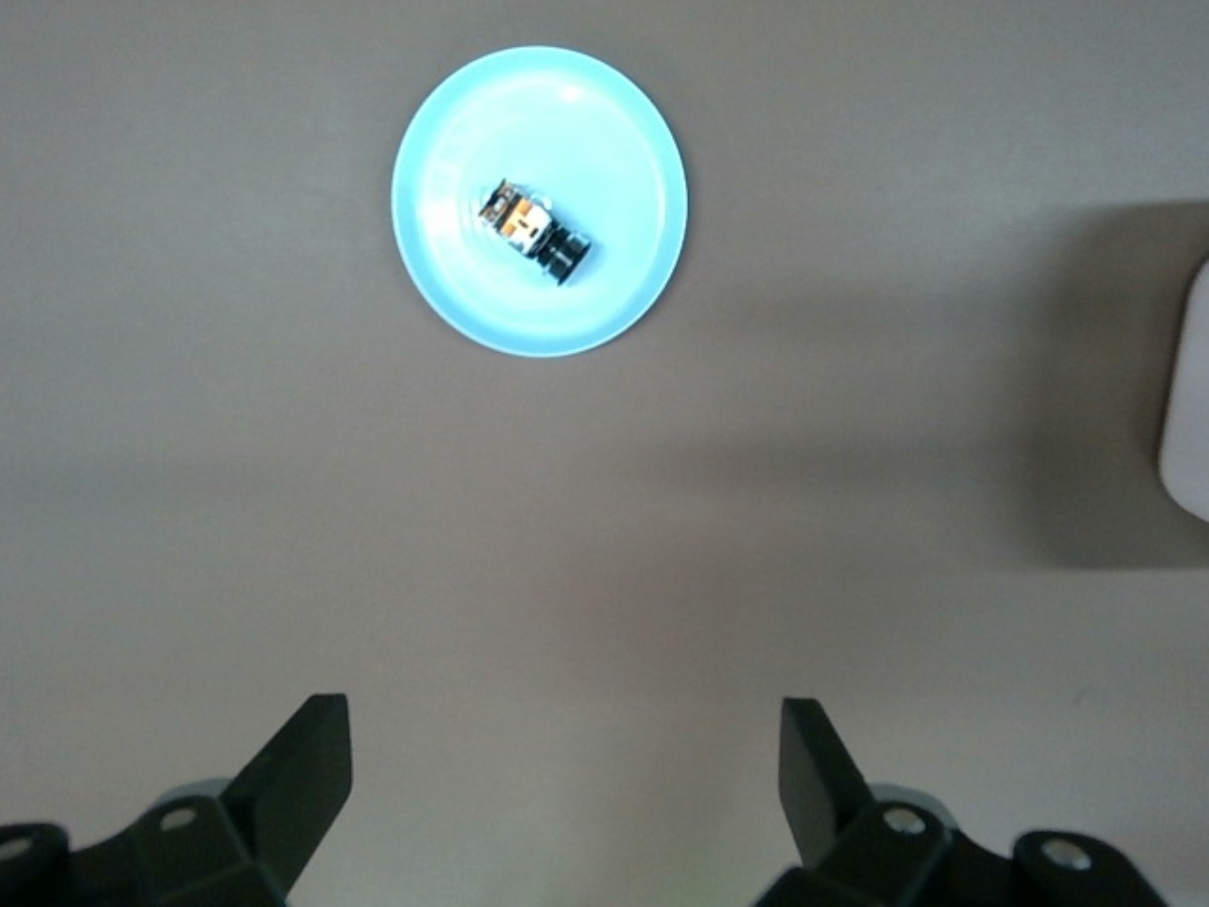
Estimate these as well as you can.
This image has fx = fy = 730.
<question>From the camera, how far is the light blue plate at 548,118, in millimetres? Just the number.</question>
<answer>453</answer>
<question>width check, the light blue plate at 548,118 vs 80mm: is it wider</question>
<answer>Yes.</answer>
